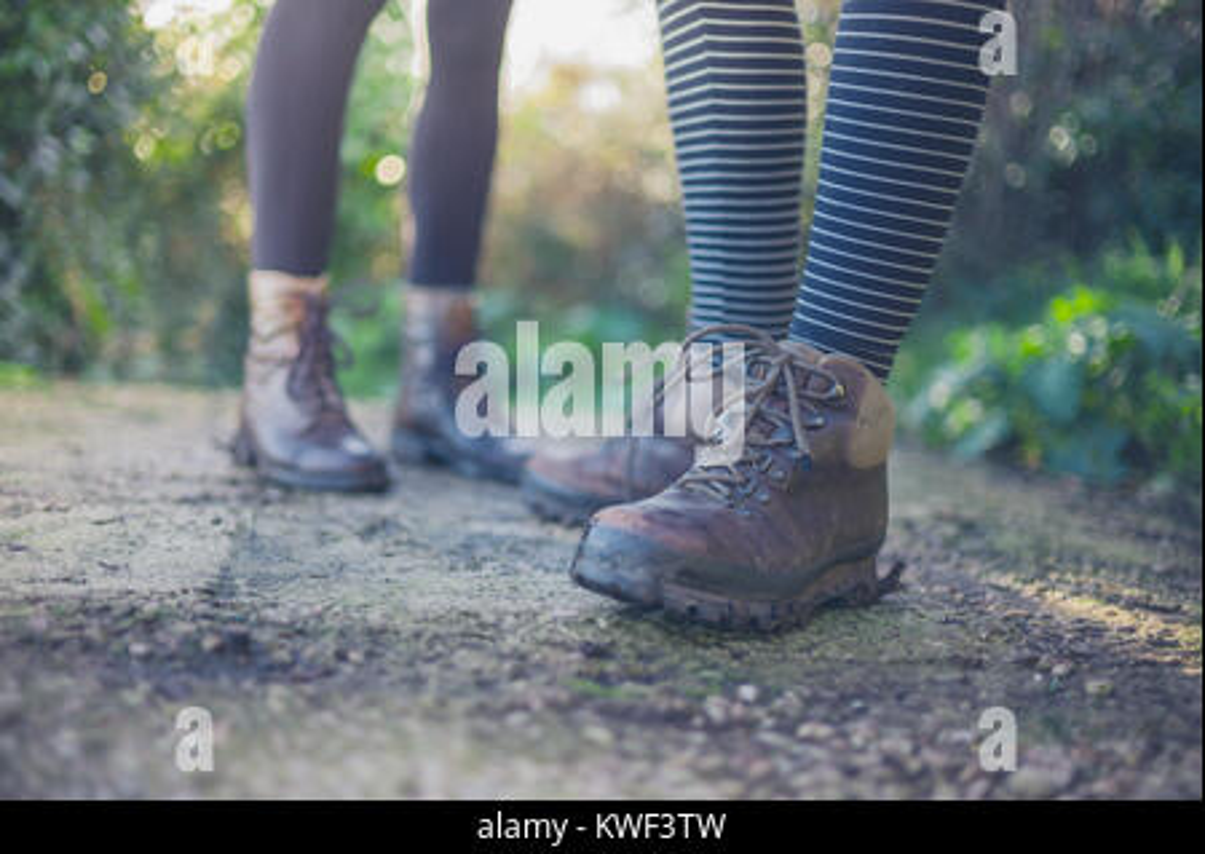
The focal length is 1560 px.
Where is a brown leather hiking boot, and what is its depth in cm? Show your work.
Pixel: (761, 501)
Edges: (638, 603), (887, 397)
Span in the image = √((887 − 638)² + (603 − 397)²) = 323 px
Actual span ≈ 23.5 cm
Distance from the camera = focal length × actual span ÷ span in the image = 1560 × 23.5 ÷ 323 = 113.5 cm
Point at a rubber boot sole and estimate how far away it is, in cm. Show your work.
Pixel: (732, 606)
Edges: (574, 579), (893, 590)
Span in the image = √((893 − 574)² + (590 − 579)²) = 319 px
Actual span ≈ 22.5 cm
Distance from the camera = focal length × actual span ÷ span in the image = 1560 × 22.5 ÷ 319 = 110.0 cm
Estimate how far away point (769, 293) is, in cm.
130.0
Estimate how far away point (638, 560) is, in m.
1.084
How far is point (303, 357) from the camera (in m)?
1.532
